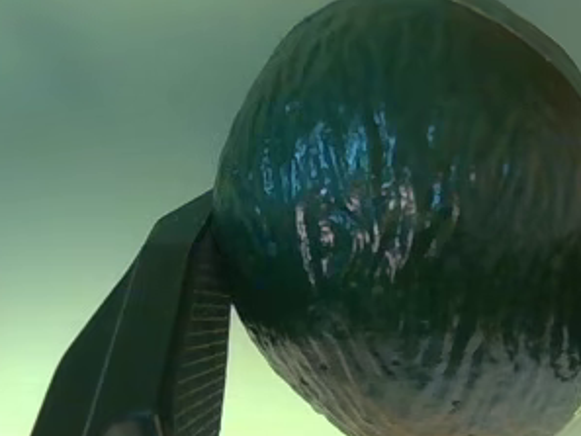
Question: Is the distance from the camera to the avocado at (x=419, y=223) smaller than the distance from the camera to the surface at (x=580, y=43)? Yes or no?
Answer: Yes.

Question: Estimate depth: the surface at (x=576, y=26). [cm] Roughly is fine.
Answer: Around 14 centimeters.

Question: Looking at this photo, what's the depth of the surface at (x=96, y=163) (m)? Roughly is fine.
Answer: Around 0.15 meters.

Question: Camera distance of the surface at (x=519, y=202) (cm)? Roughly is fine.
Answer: Around 9 centimeters.

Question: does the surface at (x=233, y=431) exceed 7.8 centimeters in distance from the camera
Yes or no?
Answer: Yes.

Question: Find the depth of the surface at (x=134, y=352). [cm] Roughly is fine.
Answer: Around 9 centimeters.

